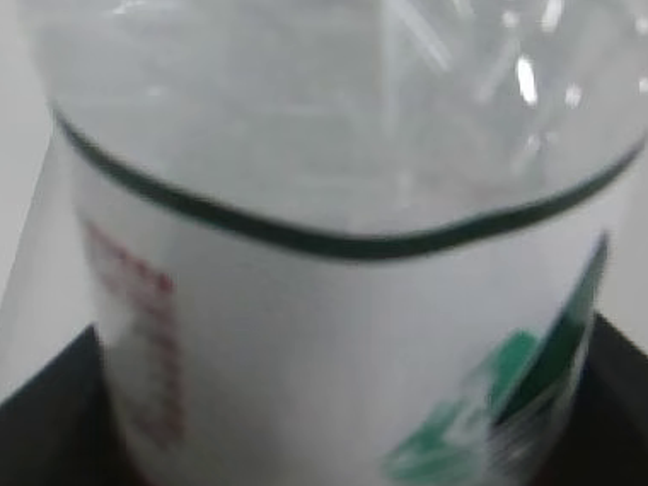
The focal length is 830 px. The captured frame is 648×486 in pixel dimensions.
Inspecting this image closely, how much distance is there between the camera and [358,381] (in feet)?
0.247

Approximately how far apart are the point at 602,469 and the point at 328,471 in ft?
0.102

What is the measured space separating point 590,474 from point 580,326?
17 mm

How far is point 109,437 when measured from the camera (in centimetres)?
9.5

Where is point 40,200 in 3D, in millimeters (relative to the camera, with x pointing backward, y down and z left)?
(-513, -26, 171)

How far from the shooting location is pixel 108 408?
93 millimetres

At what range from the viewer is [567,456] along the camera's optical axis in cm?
10.2

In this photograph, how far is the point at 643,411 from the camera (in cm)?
8.7

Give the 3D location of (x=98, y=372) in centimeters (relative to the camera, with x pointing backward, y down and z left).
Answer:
(-9.6, 1.4, 2.5)

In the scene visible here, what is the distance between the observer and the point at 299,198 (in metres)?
0.276

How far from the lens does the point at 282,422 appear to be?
0.258 feet

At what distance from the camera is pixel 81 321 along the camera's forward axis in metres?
0.483

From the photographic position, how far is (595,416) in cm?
9.2

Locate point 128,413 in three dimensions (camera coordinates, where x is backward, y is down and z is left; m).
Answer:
(-0.096, 0.019, 0.021)
